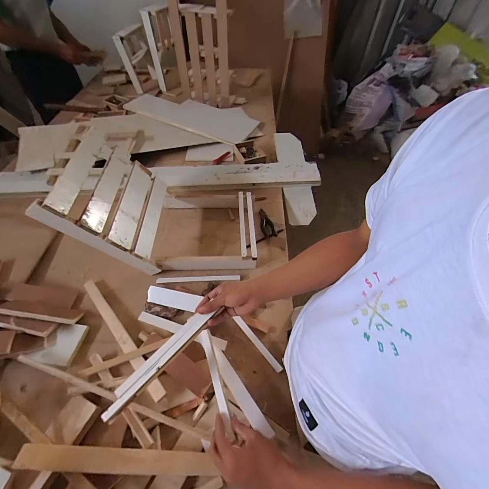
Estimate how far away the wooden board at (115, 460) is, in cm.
48.4
